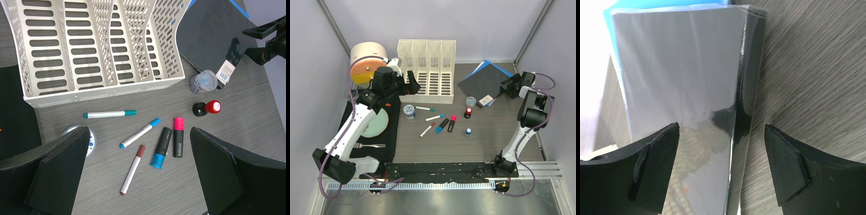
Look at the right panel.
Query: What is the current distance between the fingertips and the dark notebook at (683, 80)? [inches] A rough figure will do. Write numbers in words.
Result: three inches
